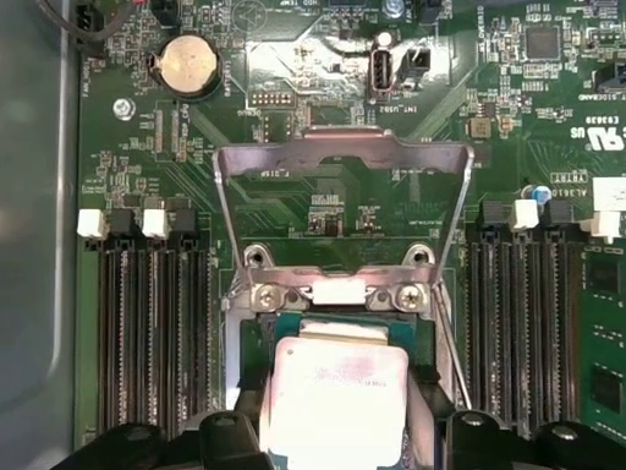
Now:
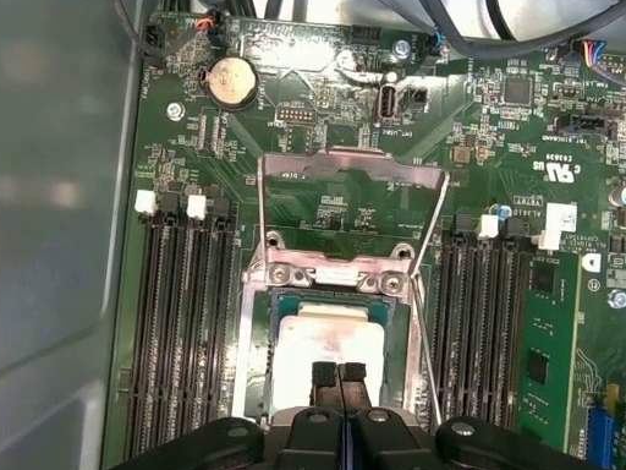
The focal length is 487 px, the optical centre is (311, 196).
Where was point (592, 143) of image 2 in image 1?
out of view
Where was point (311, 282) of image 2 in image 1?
[307, 303]
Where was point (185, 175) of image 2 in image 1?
[142, 186]
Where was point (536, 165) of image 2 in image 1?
[574, 133]
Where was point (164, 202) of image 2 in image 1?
[115, 221]
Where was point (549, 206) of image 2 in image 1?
[596, 181]
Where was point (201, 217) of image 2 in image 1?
[161, 235]
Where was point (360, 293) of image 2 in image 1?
[370, 311]
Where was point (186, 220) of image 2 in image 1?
[144, 241]
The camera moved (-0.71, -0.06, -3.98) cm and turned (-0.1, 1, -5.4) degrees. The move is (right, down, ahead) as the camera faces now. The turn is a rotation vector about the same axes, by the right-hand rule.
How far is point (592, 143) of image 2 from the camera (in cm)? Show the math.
In image 1: out of view, so can't triangulate
Depth ~ 20.8 cm
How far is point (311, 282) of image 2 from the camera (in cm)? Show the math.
In image 1: (307, 303)
Lens distortion: small
Without the rotation = (307, 303) rotated by (0.1, -1, 5.4) degrees = (288, 301)
Disparity in x = 288 - 311 = -23 px
Pixels from centre = 288 - 311 = -23 px
Depth = (focal length * move right - pixels from centre * move ahead) / disparity = (487 * (-0.71) - (-23) * (-3.98)) / (-23) = (-345.77 - 91.54) / (-23) = -437.31 / (-23) = 19.0 cm
